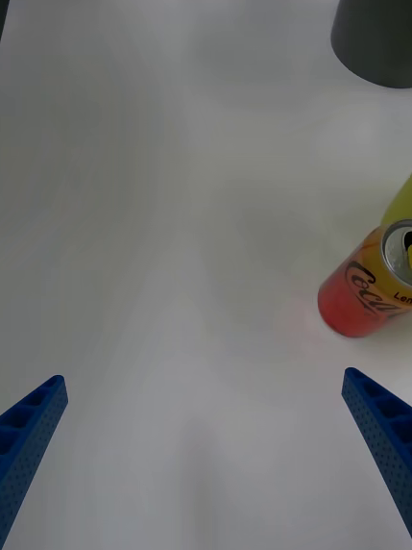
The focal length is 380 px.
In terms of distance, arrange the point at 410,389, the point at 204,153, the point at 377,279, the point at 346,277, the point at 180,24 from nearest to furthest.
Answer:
the point at 377,279 → the point at 346,277 → the point at 410,389 → the point at 204,153 → the point at 180,24

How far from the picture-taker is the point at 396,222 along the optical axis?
25.3cm

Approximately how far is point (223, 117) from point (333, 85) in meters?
0.162

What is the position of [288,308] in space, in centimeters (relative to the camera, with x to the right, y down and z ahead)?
(7.6, 3.0, 34.8)

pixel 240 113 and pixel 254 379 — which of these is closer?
pixel 254 379

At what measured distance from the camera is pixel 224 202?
38.8 centimetres

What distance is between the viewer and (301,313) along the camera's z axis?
0.347 metres

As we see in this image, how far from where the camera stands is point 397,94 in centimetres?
47.2

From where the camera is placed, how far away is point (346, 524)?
0.940 ft

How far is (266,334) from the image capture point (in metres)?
0.336

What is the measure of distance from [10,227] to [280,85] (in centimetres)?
35.7

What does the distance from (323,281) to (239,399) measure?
0.452 feet

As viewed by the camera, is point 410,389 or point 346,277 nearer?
point 346,277

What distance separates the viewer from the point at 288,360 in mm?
329

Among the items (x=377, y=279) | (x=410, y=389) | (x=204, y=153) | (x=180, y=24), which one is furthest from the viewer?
(x=180, y=24)

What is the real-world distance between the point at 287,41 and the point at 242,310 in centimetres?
38.9

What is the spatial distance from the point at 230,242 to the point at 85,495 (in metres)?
0.243

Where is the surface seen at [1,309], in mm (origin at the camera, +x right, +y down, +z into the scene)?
(-174, 29, 319)

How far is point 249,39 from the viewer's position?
19.48 inches

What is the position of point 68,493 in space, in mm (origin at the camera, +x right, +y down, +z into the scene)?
(-100, 159, 273)

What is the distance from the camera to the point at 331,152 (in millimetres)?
430

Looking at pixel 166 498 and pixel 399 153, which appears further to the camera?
pixel 399 153

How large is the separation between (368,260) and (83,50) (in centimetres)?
43.2
